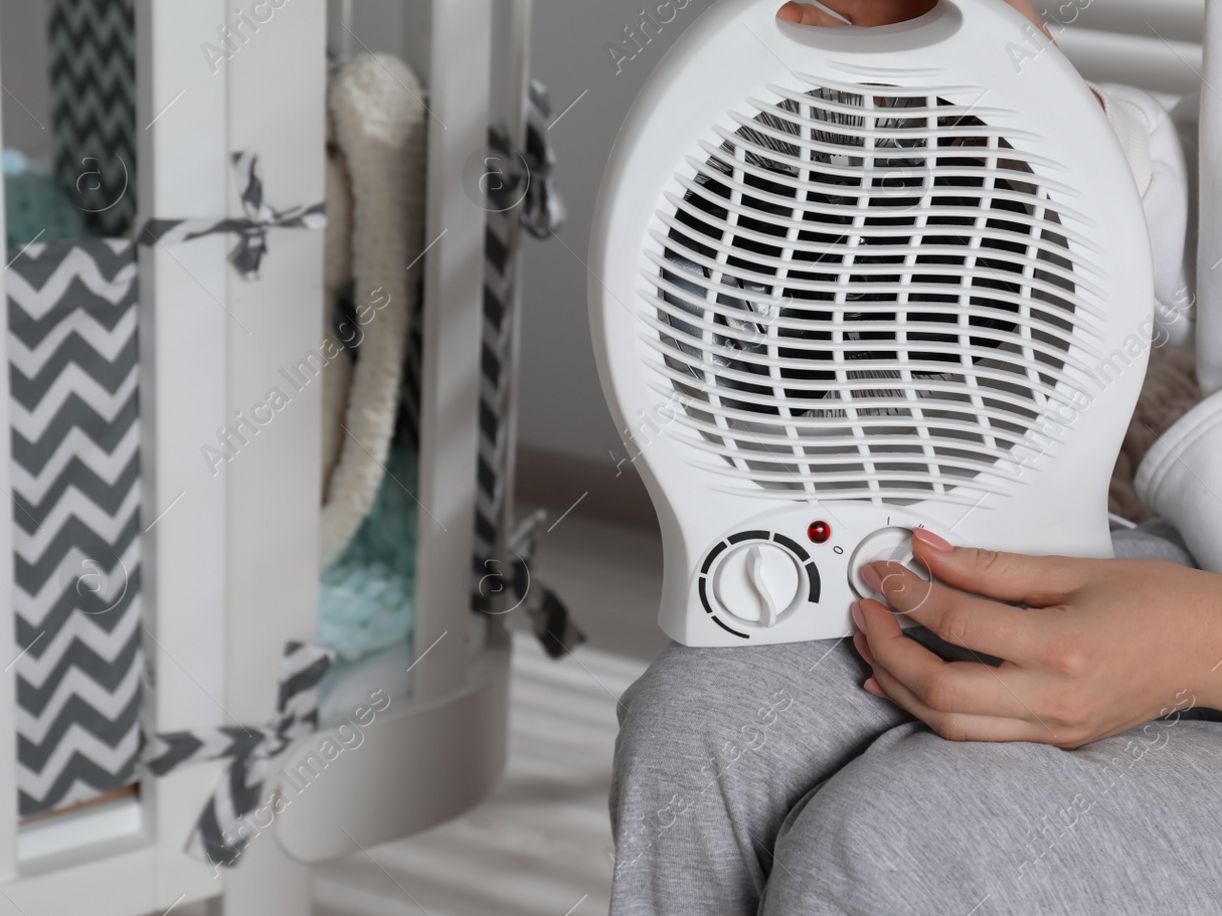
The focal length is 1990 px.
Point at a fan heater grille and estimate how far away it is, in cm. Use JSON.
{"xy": [868, 299], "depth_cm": 76.8}
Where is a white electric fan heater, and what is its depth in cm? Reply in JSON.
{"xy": [865, 297], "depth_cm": 76.9}
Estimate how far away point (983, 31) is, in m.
0.751
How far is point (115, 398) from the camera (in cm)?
103.8
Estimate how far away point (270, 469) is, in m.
1.089
